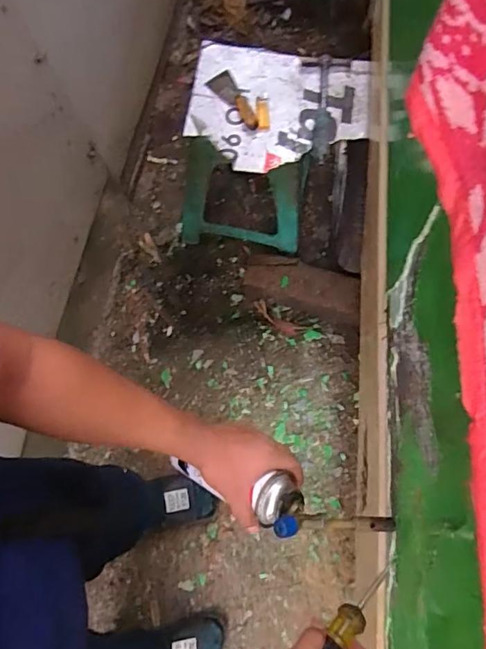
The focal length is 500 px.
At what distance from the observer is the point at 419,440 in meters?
0.494

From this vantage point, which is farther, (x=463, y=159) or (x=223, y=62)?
(x=223, y=62)

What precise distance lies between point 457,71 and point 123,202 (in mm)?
1182

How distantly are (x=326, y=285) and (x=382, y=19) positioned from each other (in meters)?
0.610

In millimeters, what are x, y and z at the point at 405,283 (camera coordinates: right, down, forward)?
(191, -50, 575)

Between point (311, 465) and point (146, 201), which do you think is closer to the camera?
point (311, 465)

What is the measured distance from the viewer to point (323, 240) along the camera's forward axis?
1.408 meters

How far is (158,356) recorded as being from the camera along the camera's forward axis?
1.333 metres

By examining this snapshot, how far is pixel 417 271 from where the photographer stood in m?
0.522

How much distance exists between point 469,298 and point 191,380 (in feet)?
3.365

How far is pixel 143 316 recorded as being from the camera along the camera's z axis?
4.461ft

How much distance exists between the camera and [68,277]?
3.717 feet

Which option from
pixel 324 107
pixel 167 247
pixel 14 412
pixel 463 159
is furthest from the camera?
pixel 167 247

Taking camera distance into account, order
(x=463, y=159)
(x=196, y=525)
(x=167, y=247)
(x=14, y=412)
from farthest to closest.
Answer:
(x=167, y=247)
(x=196, y=525)
(x=14, y=412)
(x=463, y=159)

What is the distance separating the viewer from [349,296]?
1259mm

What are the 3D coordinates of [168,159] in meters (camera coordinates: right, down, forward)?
(-0.212, -0.478, 1.412)

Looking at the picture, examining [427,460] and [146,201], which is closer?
[427,460]

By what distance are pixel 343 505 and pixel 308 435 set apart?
181 millimetres

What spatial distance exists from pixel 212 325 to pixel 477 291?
104.0 cm

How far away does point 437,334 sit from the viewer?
0.477 m

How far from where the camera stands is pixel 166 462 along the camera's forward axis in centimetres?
126.3

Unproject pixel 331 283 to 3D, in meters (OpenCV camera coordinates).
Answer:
(0.231, -0.110, 1.278)

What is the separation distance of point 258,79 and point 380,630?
94.7 cm
